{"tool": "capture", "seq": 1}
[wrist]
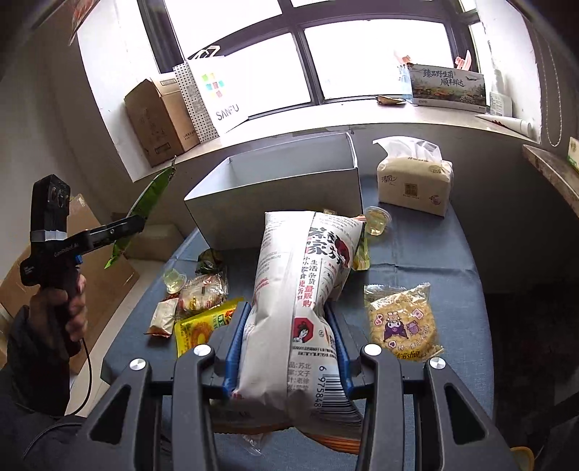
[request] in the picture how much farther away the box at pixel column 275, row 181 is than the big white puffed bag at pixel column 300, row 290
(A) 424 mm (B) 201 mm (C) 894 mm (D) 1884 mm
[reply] B
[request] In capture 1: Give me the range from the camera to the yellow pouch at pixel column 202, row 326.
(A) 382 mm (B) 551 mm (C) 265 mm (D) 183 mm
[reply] C
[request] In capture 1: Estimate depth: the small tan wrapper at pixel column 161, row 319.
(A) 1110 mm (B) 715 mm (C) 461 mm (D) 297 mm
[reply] D
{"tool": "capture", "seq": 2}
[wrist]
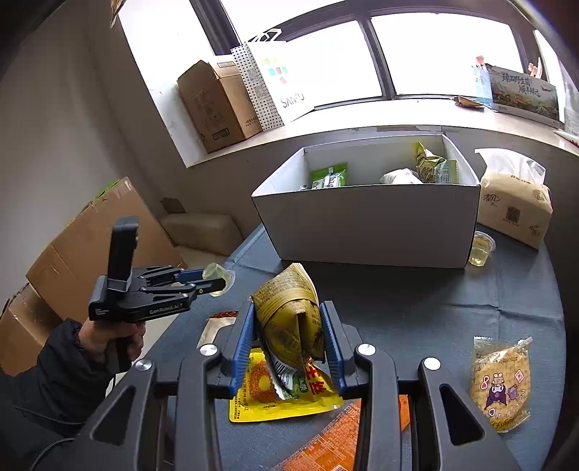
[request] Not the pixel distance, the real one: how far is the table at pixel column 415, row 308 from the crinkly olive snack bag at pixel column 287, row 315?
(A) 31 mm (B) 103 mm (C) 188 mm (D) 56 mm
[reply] C
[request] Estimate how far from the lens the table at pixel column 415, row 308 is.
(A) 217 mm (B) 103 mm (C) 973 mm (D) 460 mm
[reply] A
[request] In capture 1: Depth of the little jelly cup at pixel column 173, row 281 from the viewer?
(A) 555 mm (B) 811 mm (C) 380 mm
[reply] C
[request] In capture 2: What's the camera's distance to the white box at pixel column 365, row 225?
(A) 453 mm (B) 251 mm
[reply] B
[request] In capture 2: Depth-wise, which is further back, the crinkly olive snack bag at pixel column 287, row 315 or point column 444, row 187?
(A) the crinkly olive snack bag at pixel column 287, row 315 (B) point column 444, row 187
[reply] B
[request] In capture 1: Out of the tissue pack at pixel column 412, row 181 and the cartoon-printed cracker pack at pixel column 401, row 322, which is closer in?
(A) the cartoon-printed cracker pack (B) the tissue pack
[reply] A
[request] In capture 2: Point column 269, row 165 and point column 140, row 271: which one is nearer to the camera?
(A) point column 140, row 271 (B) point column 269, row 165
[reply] A
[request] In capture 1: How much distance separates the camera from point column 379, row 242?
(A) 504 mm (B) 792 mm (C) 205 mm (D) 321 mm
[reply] D
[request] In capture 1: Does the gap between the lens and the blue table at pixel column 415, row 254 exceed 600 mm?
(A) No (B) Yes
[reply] A
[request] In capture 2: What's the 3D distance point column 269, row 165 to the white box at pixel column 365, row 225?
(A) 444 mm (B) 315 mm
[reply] A
